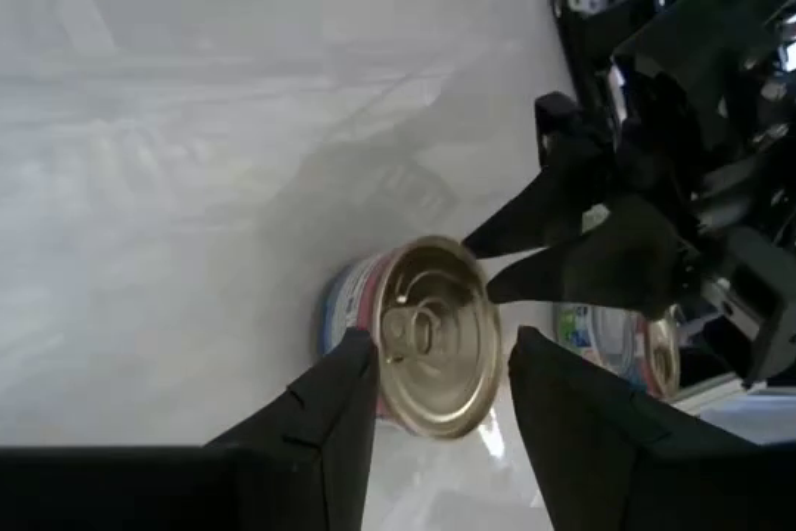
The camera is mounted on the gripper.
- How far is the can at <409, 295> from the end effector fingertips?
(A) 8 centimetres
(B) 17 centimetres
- (A)
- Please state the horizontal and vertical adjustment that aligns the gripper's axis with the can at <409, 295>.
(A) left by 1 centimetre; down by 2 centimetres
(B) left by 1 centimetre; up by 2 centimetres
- (A)
